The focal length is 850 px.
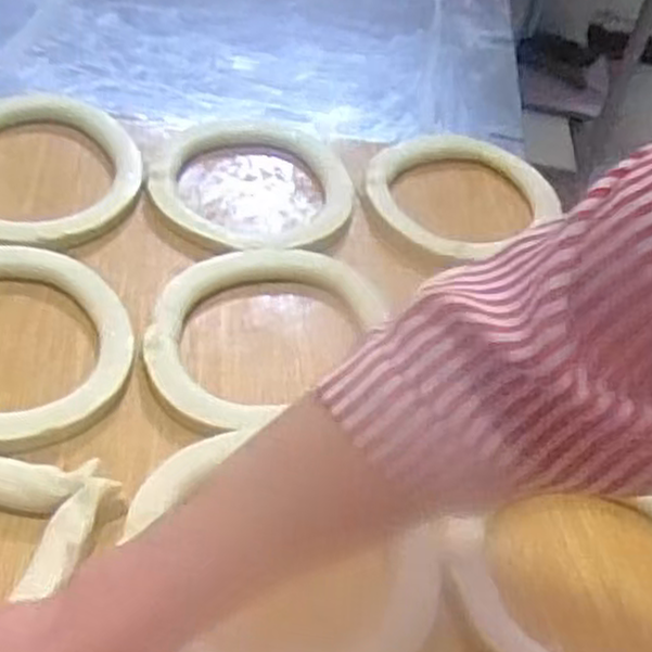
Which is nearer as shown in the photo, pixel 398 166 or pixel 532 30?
pixel 398 166

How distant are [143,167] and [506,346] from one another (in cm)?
47.3

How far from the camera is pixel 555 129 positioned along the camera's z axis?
2.30 m

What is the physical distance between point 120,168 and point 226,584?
459mm

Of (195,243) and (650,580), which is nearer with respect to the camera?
(650,580)

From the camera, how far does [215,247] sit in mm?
655

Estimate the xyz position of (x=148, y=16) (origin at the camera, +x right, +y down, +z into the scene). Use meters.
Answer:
(-0.207, -0.361, 0.971)

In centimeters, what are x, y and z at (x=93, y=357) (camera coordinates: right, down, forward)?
(-15.6, 2.1, 56.8)

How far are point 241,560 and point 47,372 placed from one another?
0.28 meters

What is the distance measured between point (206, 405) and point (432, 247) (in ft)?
0.81

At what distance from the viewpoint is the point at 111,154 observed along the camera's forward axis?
2.348 feet

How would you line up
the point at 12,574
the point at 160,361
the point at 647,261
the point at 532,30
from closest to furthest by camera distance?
the point at 647,261 → the point at 12,574 → the point at 160,361 → the point at 532,30

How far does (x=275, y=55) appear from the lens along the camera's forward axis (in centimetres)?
95.4

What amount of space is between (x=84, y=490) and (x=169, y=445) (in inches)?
2.74

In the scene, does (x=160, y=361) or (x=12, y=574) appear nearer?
(x=12, y=574)

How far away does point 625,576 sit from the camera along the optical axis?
0.50 metres

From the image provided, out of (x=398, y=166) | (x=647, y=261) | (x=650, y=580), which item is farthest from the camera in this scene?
(x=398, y=166)

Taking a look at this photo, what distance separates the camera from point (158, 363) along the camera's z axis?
554 mm

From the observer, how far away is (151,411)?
0.54 m

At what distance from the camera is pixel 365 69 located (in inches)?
36.79

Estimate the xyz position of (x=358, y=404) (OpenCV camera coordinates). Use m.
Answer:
(0.012, 0.030, 0.329)

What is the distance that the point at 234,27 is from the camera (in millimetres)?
990

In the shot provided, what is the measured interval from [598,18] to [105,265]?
2259mm
